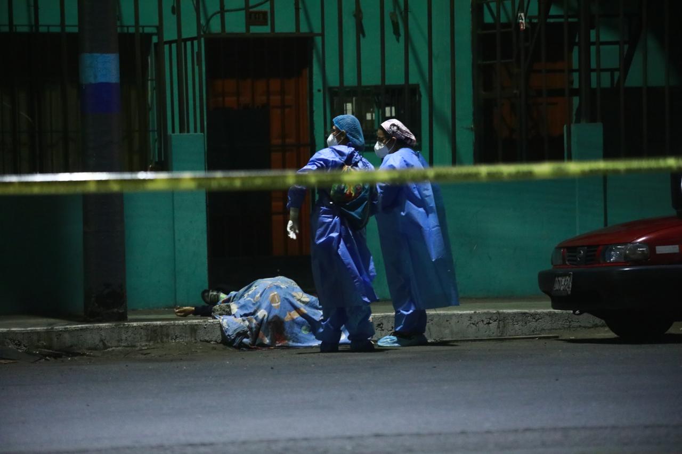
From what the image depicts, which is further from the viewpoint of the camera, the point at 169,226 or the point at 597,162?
the point at 169,226

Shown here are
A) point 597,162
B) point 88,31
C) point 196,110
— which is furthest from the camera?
point 196,110

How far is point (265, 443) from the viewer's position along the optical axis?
9711 mm

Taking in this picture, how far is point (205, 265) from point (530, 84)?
5.26m

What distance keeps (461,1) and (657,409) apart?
13.4 m

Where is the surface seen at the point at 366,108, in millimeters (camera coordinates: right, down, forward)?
(231, -1083, 22578)

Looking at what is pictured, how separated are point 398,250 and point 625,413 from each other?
22.7ft

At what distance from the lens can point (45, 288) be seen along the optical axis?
69.1ft

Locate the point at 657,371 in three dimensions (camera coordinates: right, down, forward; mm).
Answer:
(1690, 770, 13211)

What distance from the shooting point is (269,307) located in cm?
1802

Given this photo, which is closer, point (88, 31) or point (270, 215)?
point (88, 31)

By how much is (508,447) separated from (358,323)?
7.23 meters

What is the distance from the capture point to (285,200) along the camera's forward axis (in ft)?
78.6

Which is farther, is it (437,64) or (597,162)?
(437,64)

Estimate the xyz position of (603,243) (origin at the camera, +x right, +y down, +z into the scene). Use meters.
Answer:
(1.77, 0.11, 16.67)

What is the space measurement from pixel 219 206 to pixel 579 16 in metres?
3.77

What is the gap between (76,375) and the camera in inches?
559

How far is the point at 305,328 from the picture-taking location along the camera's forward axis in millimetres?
18172

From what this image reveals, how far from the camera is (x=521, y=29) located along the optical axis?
2261 centimetres

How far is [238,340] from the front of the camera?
1798 centimetres

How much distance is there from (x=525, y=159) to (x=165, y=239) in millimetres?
3324

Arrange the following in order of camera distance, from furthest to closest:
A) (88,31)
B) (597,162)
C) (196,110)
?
(196,110), (88,31), (597,162)

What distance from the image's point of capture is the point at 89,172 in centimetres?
1900
